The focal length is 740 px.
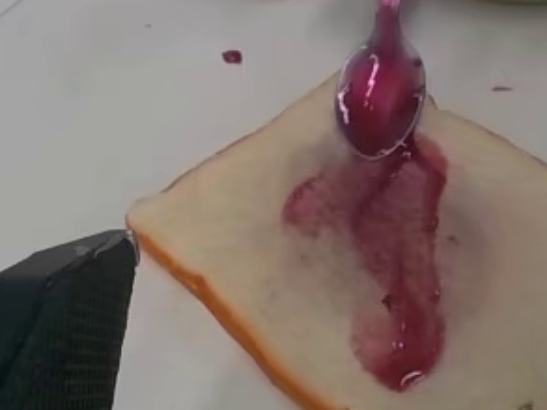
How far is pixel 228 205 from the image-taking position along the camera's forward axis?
229 millimetres

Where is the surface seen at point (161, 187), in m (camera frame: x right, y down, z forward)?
(-0.038, -0.006, 0.256)

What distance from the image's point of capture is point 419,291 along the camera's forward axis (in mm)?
196

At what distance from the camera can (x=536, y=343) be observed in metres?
0.18

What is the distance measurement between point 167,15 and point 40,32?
0.06m

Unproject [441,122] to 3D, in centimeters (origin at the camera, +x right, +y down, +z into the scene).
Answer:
(5.4, -2.6, 23.4)

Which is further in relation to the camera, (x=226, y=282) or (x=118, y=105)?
(x=118, y=105)

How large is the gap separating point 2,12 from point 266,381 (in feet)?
0.77

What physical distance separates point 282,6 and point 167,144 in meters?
0.09

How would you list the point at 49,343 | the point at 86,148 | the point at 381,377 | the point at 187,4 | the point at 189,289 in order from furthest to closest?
the point at 187,4
the point at 86,148
the point at 189,289
the point at 381,377
the point at 49,343

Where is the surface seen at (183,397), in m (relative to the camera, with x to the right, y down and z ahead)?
(-0.024, 0.052, 0.202)

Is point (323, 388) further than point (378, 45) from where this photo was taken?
No

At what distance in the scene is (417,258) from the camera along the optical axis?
204 mm

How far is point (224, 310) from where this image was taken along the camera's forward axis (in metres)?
0.21

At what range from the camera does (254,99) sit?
0.911 feet

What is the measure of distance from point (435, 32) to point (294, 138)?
8.4cm

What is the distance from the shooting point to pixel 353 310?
0.646 ft

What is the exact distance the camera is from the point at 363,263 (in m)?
0.21

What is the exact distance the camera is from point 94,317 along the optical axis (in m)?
0.09

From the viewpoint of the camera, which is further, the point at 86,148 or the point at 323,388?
the point at 86,148

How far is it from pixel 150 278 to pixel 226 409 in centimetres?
5.1

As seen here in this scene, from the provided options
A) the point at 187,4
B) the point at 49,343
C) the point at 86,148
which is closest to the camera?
the point at 49,343

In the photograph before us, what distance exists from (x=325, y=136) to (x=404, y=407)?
9.6 cm
